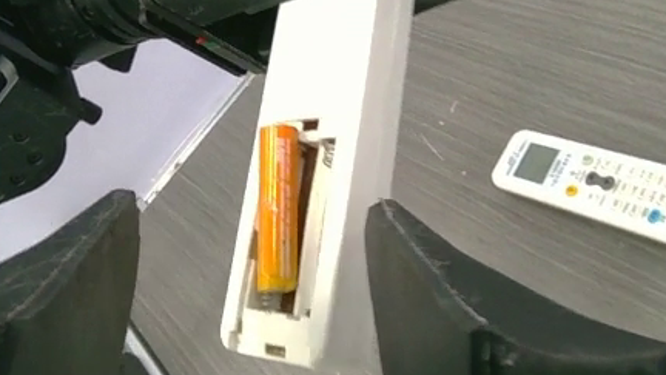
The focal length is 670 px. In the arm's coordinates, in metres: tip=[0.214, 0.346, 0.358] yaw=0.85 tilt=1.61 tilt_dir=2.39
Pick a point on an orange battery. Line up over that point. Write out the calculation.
Orange battery: pixel (281, 147)
Where the gripper would land: (306, 260)
Gap right in the picture ≈ 0.002 m
Gap up in the picture ≈ 0.027 m
Picture right, in the arm's axes = (cos(yaw), sin(yaw)) = (cos(0.85), sin(0.85)) = (0.660, 0.751)
Picture up, in the arm's axes = (-sin(yaw), cos(yaw)) = (-0.751, 0.660)
Move = gap right × picture right + gap up × picture up = 0.002 × (0.660, 0.751) + 0.027 × (-0.751, 0.660) = (-0.019, 0.019) m
Goal = tip + move = (0.214, 0.346) + (-0.019, 0.019) = (0.195, 0.365) m
Length of the move = √((-0.019)² + 0.019²) = 0.027 m
Already lined up (within 0.02 m)? 0.027 ≥ 0.02, so no
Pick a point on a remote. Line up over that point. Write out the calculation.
Remote: pixel (629, 193)
Where the gripper would land: (306, 260)
Gap right in the picture ≈ 0.075 m
Gap up in the picture ≈ 0.169 m
Picture right, in the arm's axes = (cos(yaw), sin(yaw)) = (cos(0.85), sin(0.85)) = (0.660, 0.751)
Picture up, in the arm's axes = (-sin(yaw), cos(yaw)) = (-0.751, 0.660)
Move = gap right × picture right + gap up × picture up = 0.075 × (0.660, 0.751) + 0.169 × (-0.751, 0.660) = (-0.077, 0.168) m
Goal = tip + move = (0.214, 0.346) + (-0.077, 0.168) = (0.137, 0.514) m
Length of the move = √((-0.077)² + 0.168²) = 0.185 m
Already lined up (within 0.02 m)? 0.185 ≥ 0.02, so no
